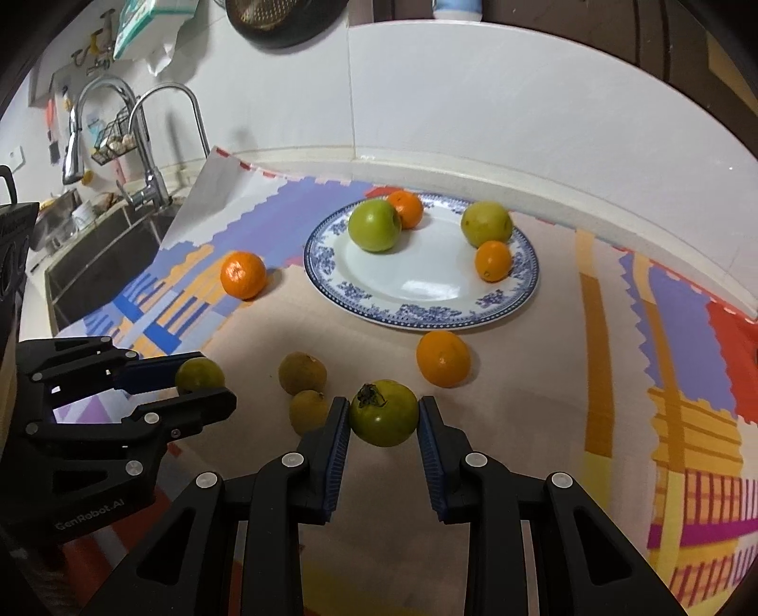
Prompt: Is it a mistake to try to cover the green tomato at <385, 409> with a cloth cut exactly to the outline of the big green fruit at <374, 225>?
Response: no

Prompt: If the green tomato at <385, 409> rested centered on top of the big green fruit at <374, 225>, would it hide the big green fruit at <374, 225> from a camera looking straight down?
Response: no

